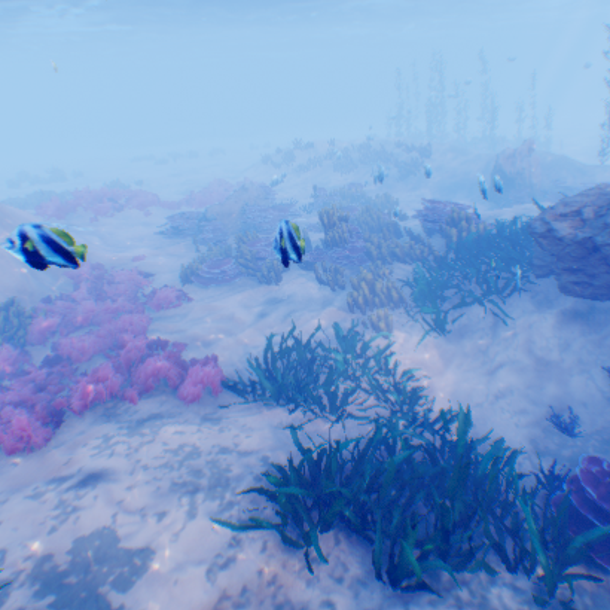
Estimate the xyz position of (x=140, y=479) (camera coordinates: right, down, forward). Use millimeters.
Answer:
(-2410, 2520, 7373)

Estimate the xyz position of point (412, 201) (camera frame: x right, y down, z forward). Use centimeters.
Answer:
(548, -532, 2356)

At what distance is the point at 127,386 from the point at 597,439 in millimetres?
8960

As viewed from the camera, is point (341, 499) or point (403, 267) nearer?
point (341, 499)

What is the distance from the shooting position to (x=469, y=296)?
11533 mm

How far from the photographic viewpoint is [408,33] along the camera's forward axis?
68.1m

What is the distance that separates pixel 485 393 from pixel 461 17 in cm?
5969

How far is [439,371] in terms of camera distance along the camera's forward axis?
33.8 ft

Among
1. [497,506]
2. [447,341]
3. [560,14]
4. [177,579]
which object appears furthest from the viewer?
[560,14]

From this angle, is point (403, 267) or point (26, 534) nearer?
point (26, 534)

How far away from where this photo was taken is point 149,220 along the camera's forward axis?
2262 cm

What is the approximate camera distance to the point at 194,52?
73938 mm

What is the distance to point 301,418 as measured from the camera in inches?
363

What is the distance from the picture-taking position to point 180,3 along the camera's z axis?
114 feet

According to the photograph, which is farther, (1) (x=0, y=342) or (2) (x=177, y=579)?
(1) (x=0, y=342)

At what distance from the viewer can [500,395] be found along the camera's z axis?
9.61m

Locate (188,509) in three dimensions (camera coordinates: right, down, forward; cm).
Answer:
(-159, 275, 689)

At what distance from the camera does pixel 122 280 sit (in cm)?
1588

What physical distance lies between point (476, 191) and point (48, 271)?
1915cm

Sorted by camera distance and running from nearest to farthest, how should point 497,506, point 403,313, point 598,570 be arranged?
point 598,570
point 497,506
point 403,313

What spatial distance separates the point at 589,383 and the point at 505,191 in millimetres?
14043

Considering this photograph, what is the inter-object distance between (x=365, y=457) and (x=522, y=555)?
2371 millimetres

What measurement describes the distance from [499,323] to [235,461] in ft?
21.3
